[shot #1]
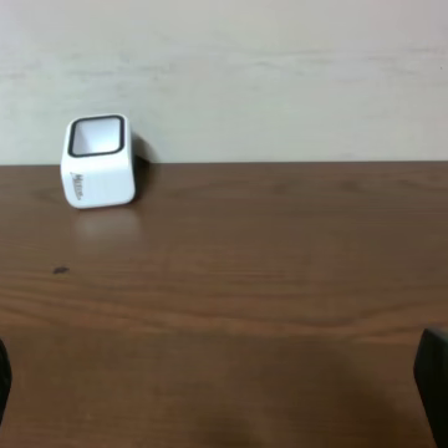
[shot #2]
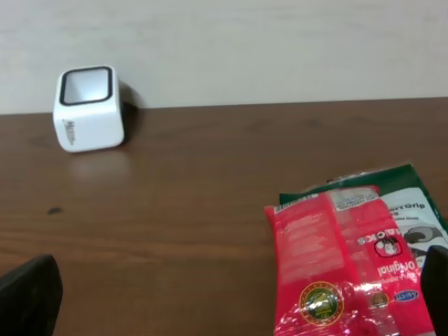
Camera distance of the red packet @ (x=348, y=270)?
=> 24.4 centimetres
